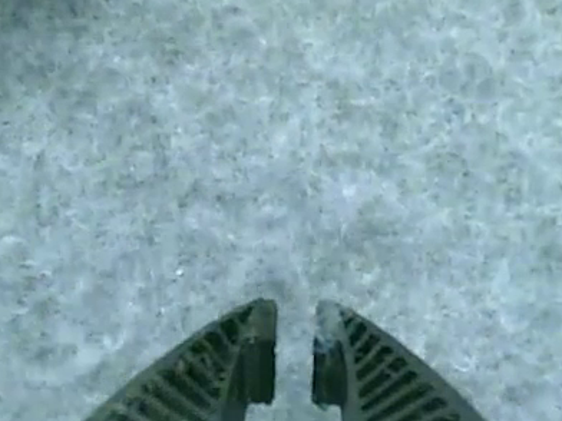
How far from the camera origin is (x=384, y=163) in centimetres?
14.0

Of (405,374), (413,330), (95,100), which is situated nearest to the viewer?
(405,374)

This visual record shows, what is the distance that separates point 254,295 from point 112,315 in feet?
0.11

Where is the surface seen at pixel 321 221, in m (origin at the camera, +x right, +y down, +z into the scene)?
(0.009, 0.002, 0.141)

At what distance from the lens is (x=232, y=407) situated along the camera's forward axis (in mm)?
104

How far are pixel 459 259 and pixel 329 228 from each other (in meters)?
0.03

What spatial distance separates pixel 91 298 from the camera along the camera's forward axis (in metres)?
0.15

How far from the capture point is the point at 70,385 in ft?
0.48

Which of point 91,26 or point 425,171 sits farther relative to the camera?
point 91,26

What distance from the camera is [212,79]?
0.15 m

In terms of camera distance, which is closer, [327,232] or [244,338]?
[244,338]

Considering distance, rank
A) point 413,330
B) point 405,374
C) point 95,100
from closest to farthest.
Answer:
1. point 405,374
2. point 413,330
3. point 95,100

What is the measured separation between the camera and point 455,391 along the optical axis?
0.10 m

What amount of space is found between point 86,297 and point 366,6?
0.09 metres

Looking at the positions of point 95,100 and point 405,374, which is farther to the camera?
point 95,100

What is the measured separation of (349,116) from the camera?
0.14m

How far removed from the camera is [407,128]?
0.458 feet

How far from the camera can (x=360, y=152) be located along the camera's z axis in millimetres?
141

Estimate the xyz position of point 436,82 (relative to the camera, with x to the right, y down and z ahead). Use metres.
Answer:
(0.034, -0.028, 0.140)

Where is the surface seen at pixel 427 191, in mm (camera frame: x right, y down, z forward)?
(32, -4, 137)

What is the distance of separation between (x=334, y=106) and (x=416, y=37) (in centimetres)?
2.4
